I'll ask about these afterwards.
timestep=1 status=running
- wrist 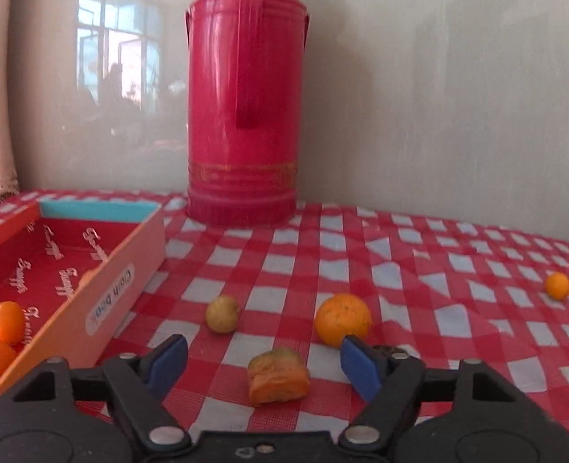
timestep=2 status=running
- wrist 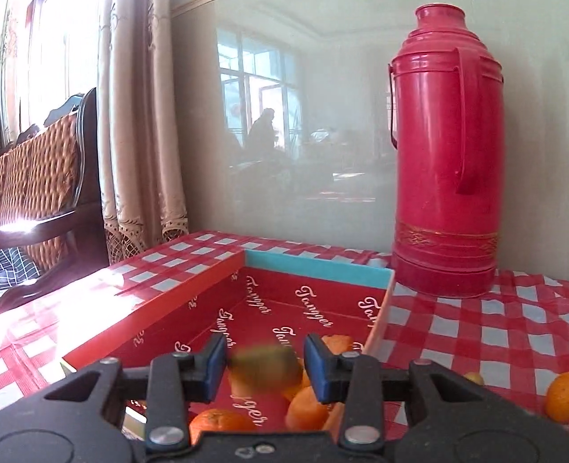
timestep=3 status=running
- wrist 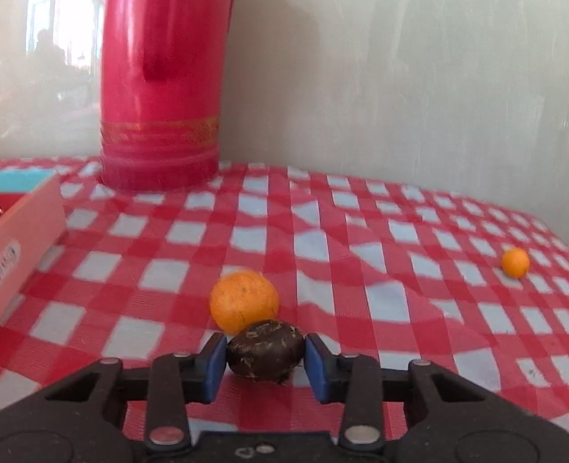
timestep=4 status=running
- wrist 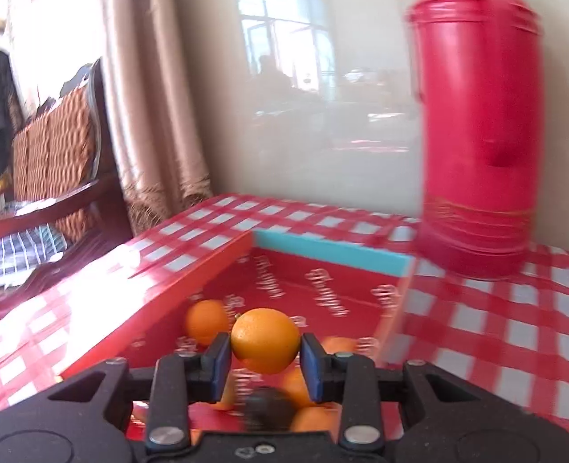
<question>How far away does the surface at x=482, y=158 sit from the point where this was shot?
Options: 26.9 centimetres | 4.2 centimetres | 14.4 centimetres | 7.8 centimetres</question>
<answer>26.9 centimetres</answer>
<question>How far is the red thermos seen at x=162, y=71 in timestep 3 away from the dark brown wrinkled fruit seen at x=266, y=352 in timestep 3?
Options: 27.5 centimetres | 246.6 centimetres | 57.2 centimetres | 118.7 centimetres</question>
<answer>27.5 centimetres</answer>
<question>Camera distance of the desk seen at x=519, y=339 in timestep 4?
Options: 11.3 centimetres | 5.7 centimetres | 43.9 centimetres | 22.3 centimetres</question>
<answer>22.3 centimetres</answer>
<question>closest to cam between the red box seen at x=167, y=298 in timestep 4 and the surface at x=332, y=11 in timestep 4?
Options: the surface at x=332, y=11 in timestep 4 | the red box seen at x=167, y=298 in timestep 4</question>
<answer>the red box seen at x=167, y=298 in timestep 4</answer>
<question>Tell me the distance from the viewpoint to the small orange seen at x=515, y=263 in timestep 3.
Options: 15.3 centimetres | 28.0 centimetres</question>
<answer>28.0 centimetres</answer>
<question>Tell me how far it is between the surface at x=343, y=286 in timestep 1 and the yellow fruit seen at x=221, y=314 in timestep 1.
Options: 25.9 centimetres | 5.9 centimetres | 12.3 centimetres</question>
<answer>12.3 centimetres</answer>
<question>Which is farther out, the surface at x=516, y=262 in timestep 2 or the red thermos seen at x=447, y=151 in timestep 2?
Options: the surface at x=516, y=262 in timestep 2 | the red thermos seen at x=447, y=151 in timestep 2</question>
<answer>the surface at x=516, y=262 in timestep 2</answer>
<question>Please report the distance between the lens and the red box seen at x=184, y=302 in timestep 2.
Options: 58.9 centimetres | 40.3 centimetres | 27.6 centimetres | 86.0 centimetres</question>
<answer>27.6 centimetres</answer>
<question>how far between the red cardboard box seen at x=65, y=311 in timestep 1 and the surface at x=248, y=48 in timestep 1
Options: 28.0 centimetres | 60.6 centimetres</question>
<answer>28.0 centimetres</answer>
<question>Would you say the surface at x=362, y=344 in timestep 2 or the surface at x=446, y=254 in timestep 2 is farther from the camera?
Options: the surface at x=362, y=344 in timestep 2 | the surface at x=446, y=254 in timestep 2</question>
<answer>the surface at x=446, y=254 in timestep 2</answer>
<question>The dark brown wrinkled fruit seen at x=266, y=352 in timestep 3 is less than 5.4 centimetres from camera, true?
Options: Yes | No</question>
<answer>No</answer>
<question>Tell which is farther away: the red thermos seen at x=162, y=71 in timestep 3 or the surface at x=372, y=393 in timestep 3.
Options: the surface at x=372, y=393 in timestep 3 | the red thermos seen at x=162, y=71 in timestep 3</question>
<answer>the red thermos seen at x=162, y=71 in timestep 3</answer>
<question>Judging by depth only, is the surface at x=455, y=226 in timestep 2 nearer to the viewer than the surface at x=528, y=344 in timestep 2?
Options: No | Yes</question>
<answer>No</answer>
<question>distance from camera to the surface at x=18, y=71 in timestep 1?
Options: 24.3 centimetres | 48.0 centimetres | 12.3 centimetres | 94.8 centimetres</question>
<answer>48.0 centimetres</answer>
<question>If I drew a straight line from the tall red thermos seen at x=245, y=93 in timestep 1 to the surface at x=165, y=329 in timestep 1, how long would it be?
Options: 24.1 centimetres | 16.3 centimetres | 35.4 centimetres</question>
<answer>24.1 centimetres</answer>
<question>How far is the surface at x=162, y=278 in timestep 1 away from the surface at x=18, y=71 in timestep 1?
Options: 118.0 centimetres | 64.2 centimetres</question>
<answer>64.2 centimetres</answer>
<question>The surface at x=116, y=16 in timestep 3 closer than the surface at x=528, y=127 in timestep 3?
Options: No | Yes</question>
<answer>Yes</answer>
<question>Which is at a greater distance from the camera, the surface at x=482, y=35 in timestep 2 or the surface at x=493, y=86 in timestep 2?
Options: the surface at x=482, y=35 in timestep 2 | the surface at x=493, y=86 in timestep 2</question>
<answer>the surface at x=482, y=35 in timestep 2</answer>
